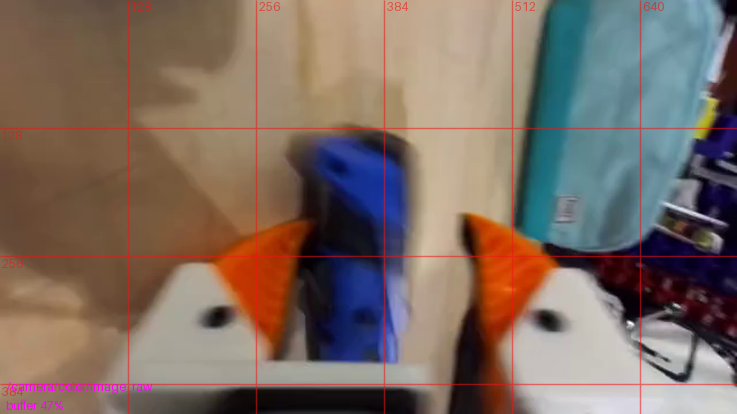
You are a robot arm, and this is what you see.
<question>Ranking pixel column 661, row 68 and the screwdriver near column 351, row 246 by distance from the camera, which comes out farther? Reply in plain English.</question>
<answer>Pixel column 661, row 68 sits farther back.</answer>
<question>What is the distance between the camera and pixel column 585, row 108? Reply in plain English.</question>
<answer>Somewhere near 29.7 cm.</answer>
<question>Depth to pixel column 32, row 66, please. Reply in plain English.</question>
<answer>The depth is 11.1 cm.</answer>
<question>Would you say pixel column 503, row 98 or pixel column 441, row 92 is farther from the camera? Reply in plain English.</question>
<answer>Pixel column 503, row 98 is deeper.</answer>
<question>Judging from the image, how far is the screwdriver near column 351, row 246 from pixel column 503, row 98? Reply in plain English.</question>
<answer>The distance is about 16.3 cm.</answer>
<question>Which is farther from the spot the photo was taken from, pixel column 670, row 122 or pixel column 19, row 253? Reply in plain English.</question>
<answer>That's pixel column 670, row 122.</answer>
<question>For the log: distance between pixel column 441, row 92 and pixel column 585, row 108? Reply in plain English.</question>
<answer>That's roughly 12.6 cm.</answer>
